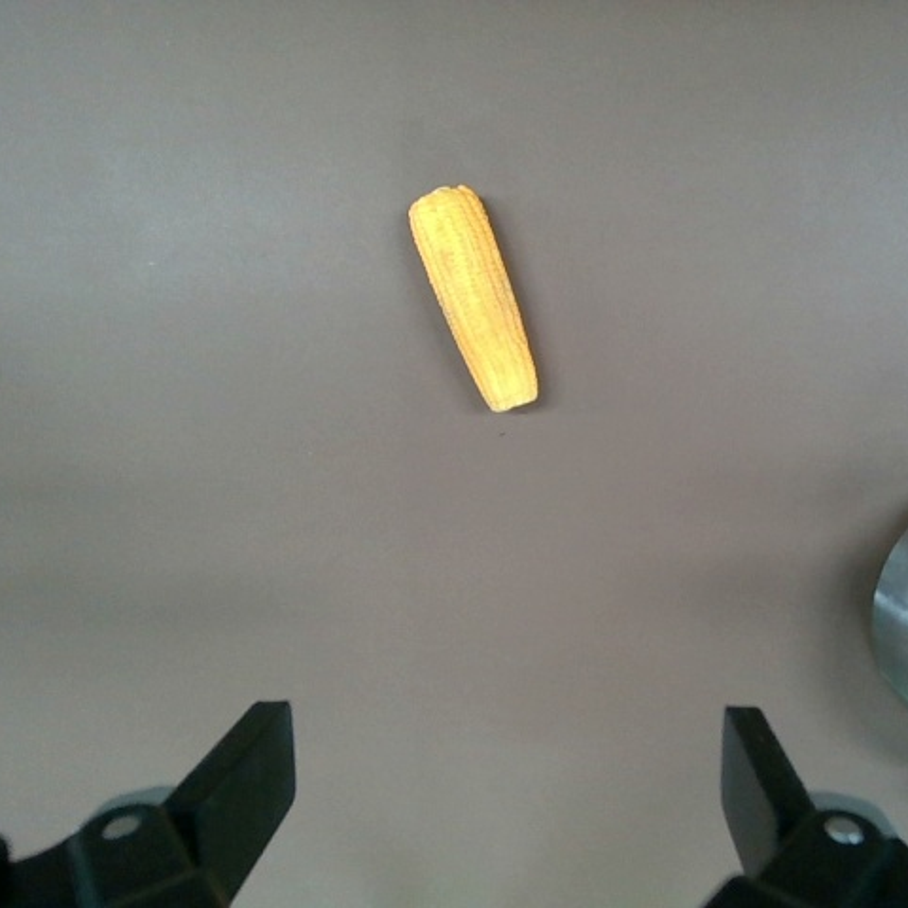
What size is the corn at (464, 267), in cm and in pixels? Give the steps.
Actual size ≈ 15.1 cm
Edge pixels: (436, 189), (514, 406)
Size in the image = √((514 − 436)² + (406 − 189)²) = 231 px
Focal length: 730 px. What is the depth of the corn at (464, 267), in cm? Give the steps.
Distance = focal length × actual size ÷ size in the image = 730 × 15.1 ÷ 231 = 47.7 cm
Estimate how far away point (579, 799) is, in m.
0.61
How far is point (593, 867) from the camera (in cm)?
62.9
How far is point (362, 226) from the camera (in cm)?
51.8
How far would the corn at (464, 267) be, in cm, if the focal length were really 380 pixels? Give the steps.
Distance = focal length × actual size ÷ size in the image = 380 × 15.1 ÷ 231 = 24.8 cm
